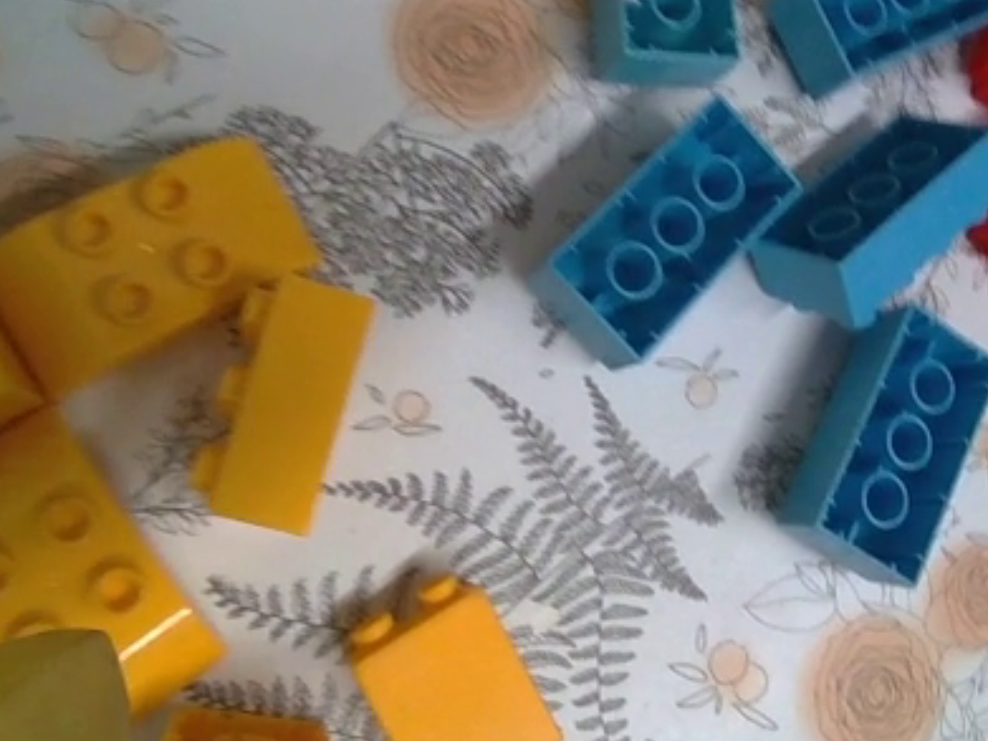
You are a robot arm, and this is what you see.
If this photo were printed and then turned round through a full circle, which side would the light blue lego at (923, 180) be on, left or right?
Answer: right
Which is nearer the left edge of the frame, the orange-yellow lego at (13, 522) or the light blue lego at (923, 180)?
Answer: the orange-yellow lego
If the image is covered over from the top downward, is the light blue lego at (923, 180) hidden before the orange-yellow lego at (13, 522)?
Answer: yes
